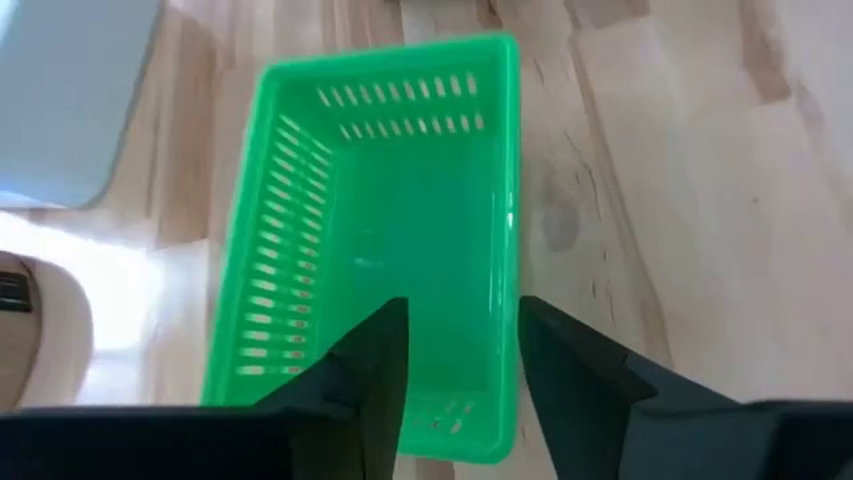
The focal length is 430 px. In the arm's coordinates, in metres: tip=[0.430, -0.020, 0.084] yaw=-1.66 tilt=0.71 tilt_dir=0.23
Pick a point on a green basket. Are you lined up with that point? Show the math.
Green basket: at (375, 220)
Going straight down, the gripper lands at: (509, 348)
Error right in the image ≈ -0.066 m
Error up in the image ≈ 0.068 m
Image right, in the arm's axes = (cos(yaw), sin(yaw)) = (cos(-1.66), sin(-1.66)) = (-0.089, -0.996)
Image up, in the arm's axes = (-sin(yaw), cos(yaw)) = (0.996, -0.089)
Move = error right × image right + error up × image up = -0.066 × (-0.089, -0.996) + 0.068 × (0.996, -0.089) = (0.074, 0.060) m
New position = tip + move = (0.430, -0.020) + (0.074, 0.060) = (0.504, 0.040) m
Distance to move = √(0.074² + 0.060²) = 0.095 m
Lined up (within 0.02 m)? 0.095 ≥ 0.02, so no
